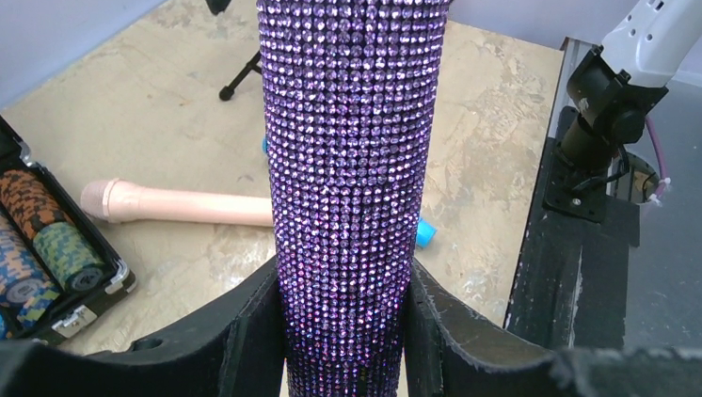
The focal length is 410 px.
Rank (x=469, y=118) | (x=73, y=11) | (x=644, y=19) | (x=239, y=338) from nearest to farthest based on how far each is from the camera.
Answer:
(x=239, y=338) → (x=644, y=19) → (x=469, y=118) → (x=73, y=11)

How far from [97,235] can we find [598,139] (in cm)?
56.2

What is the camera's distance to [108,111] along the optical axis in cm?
57.4

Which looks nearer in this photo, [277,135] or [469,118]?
[277,135]

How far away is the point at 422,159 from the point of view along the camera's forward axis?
3.58 inches

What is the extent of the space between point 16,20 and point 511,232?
730mm

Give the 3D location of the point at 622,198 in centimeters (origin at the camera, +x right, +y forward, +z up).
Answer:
(34.0, 48.8, 0.0)

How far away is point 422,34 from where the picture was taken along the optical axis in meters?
0.07

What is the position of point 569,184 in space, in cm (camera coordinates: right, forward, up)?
(27.1, 48.7, 1.7)

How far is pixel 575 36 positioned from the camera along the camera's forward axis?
0.69m

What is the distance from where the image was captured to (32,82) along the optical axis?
616 mm

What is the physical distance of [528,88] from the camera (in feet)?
2.05

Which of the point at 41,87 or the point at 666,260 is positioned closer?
the point at 666,260

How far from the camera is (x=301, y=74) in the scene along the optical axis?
0.251 ft

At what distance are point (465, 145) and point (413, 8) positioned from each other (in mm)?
499

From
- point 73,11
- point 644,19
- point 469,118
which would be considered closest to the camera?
point 644,19

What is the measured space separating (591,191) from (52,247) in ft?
1.95

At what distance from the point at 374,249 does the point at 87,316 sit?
15.31 inches

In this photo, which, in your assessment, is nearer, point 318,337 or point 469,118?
point 318,337

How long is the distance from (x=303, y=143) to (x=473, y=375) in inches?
2.35

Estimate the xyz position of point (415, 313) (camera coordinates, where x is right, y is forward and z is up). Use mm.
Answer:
(16, 98, -28)

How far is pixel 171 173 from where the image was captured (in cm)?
50.8

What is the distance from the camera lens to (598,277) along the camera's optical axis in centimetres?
42.2
